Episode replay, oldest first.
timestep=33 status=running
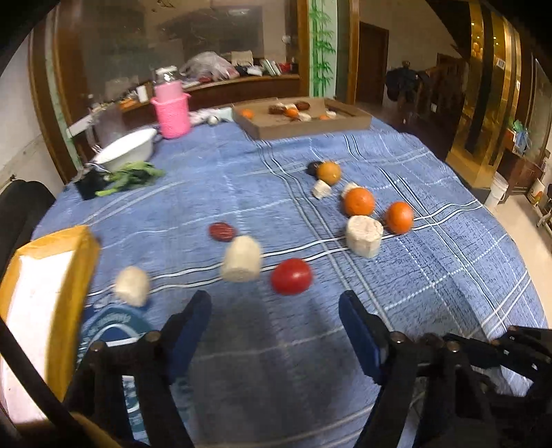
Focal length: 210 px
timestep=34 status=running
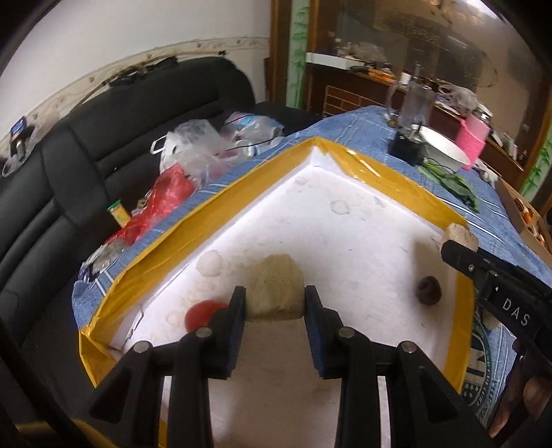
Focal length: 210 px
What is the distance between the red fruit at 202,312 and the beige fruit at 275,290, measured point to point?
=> around 5.1 cm
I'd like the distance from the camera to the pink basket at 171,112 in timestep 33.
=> around 38.9 cm
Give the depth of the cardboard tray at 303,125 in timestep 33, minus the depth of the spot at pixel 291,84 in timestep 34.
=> -71.5 cm
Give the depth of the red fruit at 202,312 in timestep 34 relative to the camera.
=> around 11.8 cm
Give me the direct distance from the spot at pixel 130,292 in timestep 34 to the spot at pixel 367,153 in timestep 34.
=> around 36.2 cm
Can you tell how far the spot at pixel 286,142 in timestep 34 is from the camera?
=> around 31.6 cm
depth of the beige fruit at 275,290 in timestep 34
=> around 10.2 cm
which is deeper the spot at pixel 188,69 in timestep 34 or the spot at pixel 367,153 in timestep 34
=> the spot at pixel 188,69 in timestep 34
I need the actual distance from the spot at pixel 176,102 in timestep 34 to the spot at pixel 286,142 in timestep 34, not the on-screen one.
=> around 68.3 cm
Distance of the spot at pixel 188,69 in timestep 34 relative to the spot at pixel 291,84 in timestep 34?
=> around 69.6 cm
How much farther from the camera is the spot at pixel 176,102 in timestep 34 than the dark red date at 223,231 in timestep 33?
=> 46.8 cm
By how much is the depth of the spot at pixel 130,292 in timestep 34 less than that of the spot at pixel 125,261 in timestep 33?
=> 8.2 cm
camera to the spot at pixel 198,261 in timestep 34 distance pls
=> around 16.5 cm
